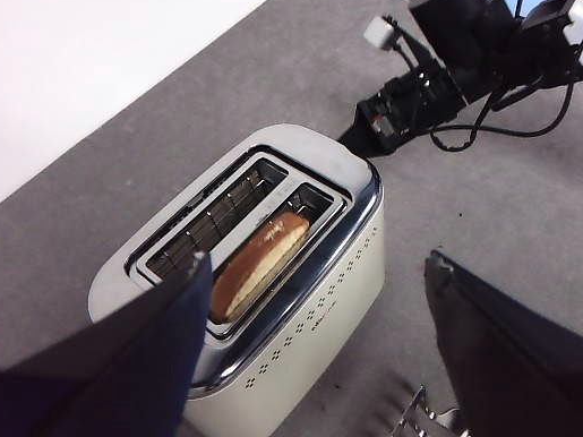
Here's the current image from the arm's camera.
Q1. If the gripper needs to reach the toaster @ (262, 358), does it go left or right from the camera's viewpoint?
A1. left

Q2. Were the toaster @ (262, 358) dragged directly away from the gripper, would it drift right or left in this view?
A2. left

